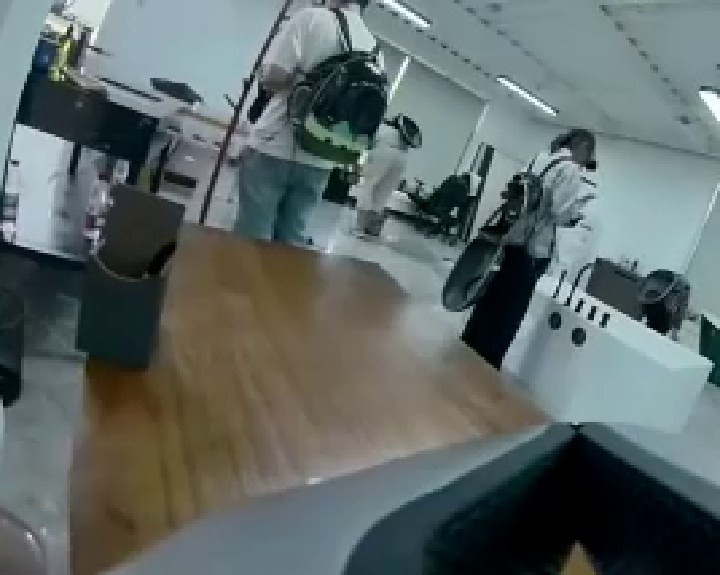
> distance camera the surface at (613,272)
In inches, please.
About 160.8 in.
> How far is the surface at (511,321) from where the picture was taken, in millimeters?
2158 mm, roughly.
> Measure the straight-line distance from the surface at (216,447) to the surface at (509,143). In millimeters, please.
About 4839 mm.
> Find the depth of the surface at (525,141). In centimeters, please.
That's 445.1 cm.
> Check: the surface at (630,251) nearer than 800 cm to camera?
Yes
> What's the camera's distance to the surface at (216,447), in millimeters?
Roughly 407 mm.
